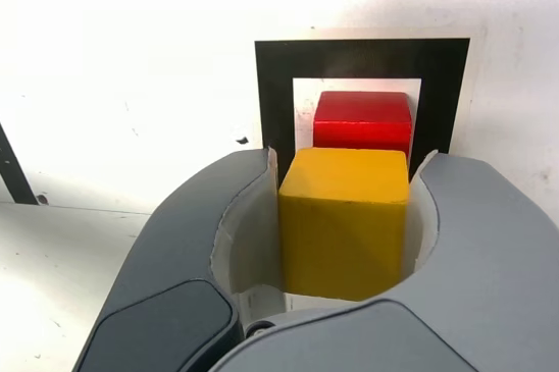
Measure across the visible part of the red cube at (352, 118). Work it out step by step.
True span: about 4.1 cm
Edges: (315, 114), (413, 127)
Span in the image = sqrt((413 - 315)^2 + (127 - 114)^2) = 99 px
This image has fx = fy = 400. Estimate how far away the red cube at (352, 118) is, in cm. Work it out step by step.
Distance from the camera = focal length * true span / span in the image = 400 * 4.1 / 99 = 16.6 cm
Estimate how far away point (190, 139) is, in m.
0.229
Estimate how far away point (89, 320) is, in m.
0.350
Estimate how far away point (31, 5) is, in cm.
20.4
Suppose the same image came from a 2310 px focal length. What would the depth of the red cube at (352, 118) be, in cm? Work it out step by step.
Distance from the camera = focal length * true span / span in the image = 2310 * 4.1 / 99 = 95.7 cm
